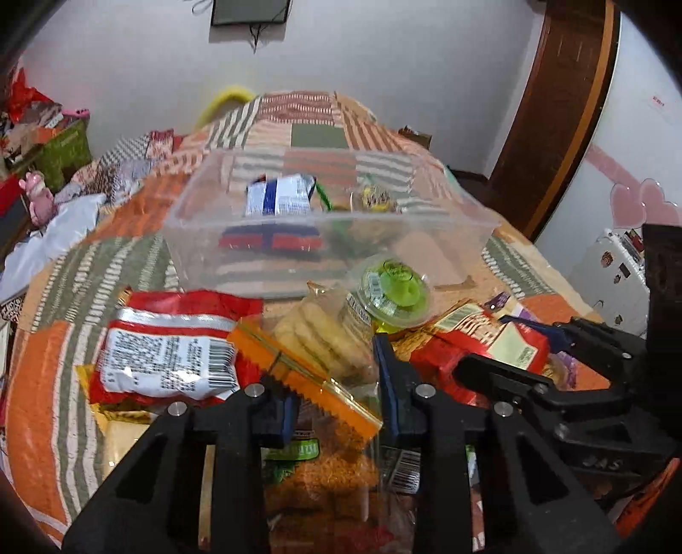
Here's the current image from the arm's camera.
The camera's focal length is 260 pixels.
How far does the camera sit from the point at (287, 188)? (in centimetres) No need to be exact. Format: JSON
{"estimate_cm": 24}
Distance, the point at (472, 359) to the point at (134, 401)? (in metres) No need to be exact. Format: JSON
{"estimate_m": 0.18}
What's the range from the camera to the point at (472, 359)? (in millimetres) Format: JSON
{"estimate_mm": 116}
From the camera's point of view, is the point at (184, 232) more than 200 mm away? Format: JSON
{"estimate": false}
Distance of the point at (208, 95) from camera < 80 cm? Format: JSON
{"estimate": false}
